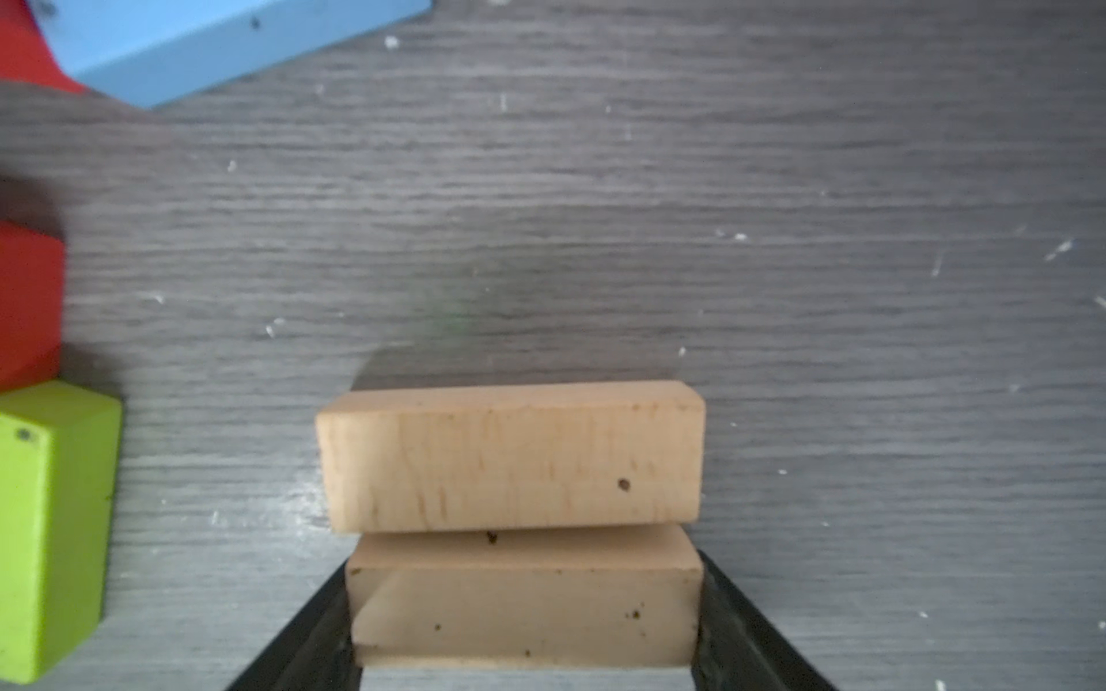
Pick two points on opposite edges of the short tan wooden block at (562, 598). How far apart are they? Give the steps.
Physical size ≈ 6.8 cm
Endpoints: (350, 605), (700, 595)
Apparent size = √((700 - 350)² + (605 - 595)²) = 350 px
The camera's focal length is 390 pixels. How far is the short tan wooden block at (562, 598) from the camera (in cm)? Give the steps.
Distance from the camera = focal length × physical size / apparent size = 390 × 6.8 / 350 = 7.6 cm
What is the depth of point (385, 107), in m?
0.07
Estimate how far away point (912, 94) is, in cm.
7.3
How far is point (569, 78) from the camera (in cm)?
7.4
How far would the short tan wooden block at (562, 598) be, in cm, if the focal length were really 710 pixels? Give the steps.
Distance from the camera = focal length × physical size / apparent size = 710 × 6.8 / 350 = 13.8 cm
